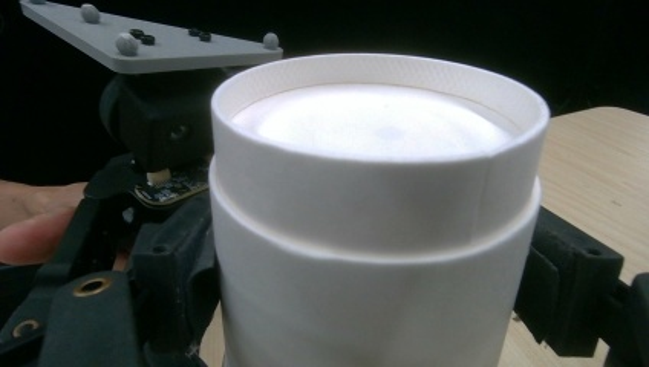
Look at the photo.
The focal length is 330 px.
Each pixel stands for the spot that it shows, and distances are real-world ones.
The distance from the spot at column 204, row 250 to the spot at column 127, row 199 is 0.075 m.
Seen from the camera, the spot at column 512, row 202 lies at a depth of 0.054 m.
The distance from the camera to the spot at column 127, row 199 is 0.130 m.
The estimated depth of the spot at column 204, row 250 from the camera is 0.074 m.
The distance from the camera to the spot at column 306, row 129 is 0.071 m.
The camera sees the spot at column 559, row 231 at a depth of 0.073 m.
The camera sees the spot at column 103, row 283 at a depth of 0.062 m.
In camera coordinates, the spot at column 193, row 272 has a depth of 0.070 m.
